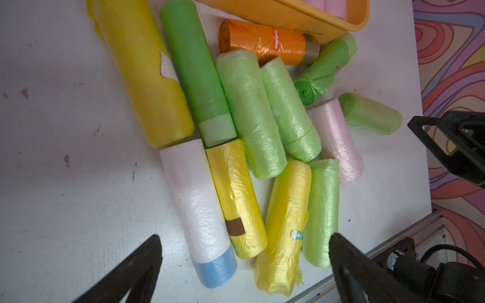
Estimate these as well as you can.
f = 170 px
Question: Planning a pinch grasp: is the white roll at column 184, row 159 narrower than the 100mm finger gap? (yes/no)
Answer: yes

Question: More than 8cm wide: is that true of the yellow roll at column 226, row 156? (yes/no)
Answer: no

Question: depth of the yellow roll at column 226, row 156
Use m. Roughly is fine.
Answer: 0.19m

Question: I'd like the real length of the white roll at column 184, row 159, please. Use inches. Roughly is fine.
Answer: 6in

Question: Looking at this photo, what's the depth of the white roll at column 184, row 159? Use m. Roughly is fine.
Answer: 0.17m

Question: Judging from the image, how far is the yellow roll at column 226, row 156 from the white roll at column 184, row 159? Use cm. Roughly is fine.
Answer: 4cm

